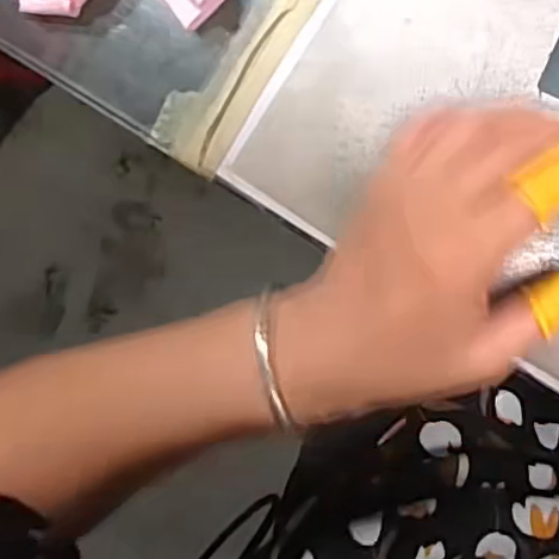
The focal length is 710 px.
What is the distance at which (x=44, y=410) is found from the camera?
1.055 feet

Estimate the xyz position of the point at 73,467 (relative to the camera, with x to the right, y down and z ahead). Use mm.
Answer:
(-77, 70, 319)

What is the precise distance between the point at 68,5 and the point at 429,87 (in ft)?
0.529

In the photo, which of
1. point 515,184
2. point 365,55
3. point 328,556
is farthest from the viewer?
point 328,556

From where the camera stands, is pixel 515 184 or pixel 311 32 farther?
pixel 311 32

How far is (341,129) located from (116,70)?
0.111m

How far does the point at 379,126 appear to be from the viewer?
292 millimetres

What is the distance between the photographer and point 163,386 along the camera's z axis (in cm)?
32.4

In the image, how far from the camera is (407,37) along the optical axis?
0.936 feet

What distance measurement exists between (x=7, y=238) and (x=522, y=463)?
3.308 ft

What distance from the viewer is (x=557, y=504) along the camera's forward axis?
1.218 ft

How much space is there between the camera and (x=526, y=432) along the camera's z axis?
1.424 ft

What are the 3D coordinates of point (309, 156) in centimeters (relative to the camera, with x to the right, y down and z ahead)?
(1.3, -5.3, 30.1)

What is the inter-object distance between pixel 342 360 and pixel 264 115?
0.375ft

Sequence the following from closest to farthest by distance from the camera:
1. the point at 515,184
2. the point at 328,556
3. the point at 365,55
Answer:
the point at 515,184 → the point at 365,55 → the point at 328,556

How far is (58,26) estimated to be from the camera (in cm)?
33.6

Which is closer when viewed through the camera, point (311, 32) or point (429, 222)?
point (429, 222)

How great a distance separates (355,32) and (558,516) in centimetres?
26.1

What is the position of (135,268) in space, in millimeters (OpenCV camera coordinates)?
(-215, -26, 1186)

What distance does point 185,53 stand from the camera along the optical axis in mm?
321

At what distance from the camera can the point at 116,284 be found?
1200mm

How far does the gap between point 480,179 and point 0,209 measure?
1119mm
